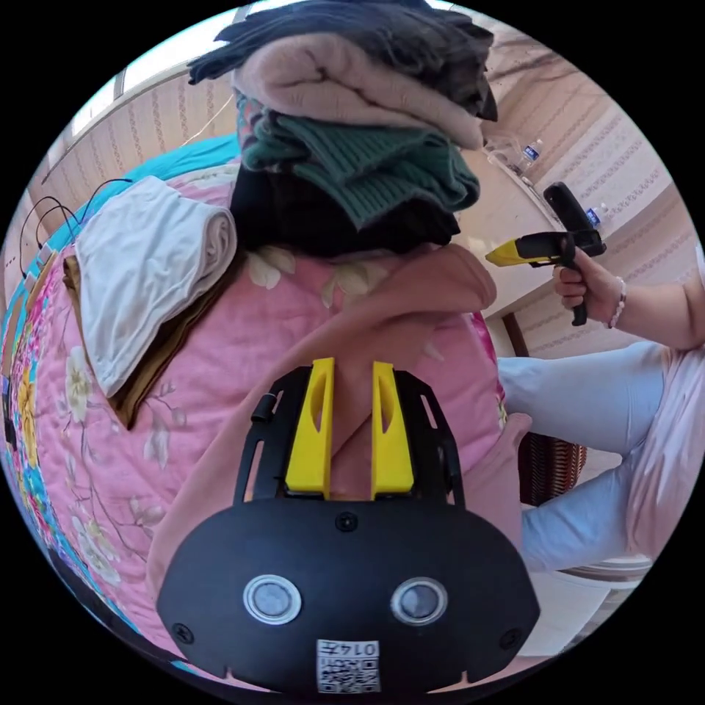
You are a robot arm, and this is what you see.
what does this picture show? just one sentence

it's a fisheye view of a black and yellow gripper over a bed with folded clothes on it, while someone sits on the right holding a similar gripper.

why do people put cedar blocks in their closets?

the smell of cedar helps keep moths away from clothes.

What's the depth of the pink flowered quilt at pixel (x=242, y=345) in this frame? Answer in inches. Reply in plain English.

From where the picture was taken, the pink flowered quilt at pixel (x=242, y=345) is about 7.0 in away.

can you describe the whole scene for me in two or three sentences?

a black gripper with yellow fingers is held over a bed with pink floral bedding, where a pink garment is spread out. folded clothes are piled up at the far side, with a couple more folded pieces to the left. on the right, a person in light pants is holding another black and yellow gripper.

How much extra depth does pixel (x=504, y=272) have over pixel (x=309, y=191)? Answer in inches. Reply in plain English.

Seen from the camera, pixel (x=504, y=272) lies further off than pixel (x=309, y=191) by about 27.5 in.

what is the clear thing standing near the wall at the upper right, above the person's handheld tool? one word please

bottle

